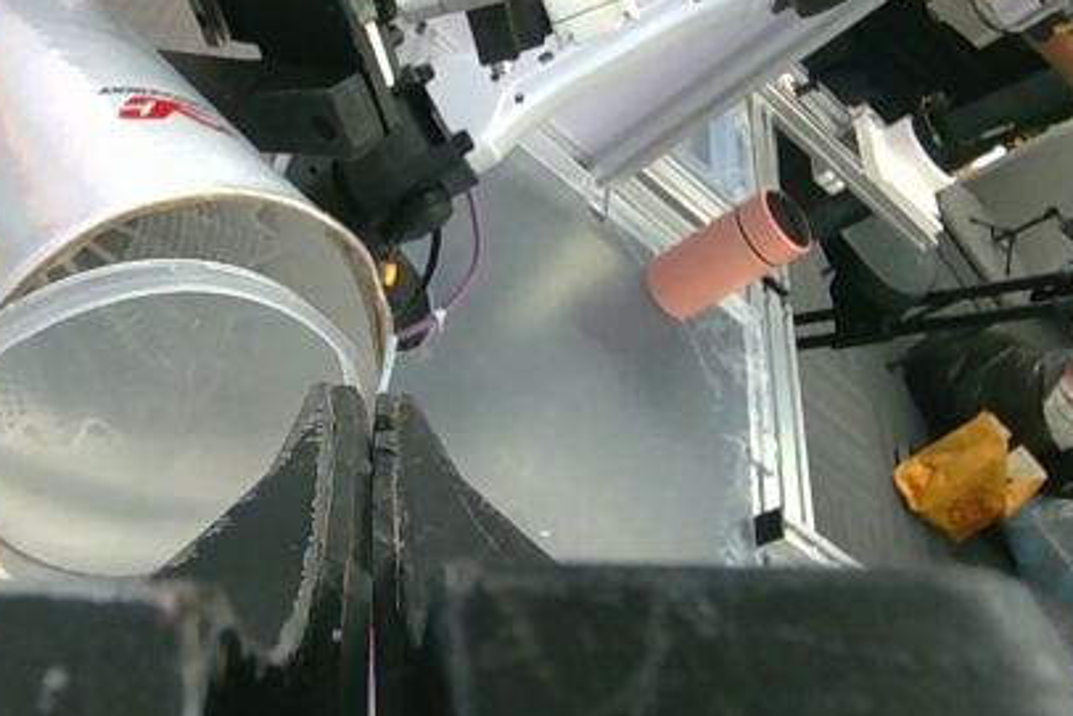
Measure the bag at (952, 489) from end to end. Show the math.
True size: about 33.0 cm
Edge pixels: (917, 511), (1016, 450)
Size in the image = sqrt((1016 - 917)^2 + (511 - 450)^2) = 116 px
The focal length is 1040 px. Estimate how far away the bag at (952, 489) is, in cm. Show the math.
Distance from the camera = focal length * true size / size in the image = 1040 * 33.0 / 116 = 295.9 cm
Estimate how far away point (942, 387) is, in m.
3.45
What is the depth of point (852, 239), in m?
1.93
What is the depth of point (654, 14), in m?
0.56
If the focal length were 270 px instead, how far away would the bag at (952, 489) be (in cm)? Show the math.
Distance from the camera = focal length * true size / size in the image = 270 * 33.0 / 116 = 76.8 cm
